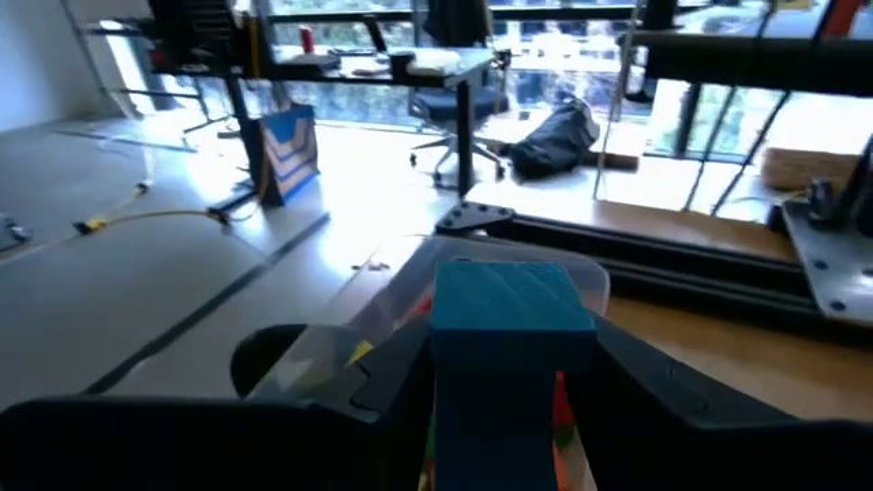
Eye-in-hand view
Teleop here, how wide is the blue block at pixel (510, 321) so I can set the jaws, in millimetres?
29 millimetres
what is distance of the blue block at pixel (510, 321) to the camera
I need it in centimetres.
8.1 centimetres
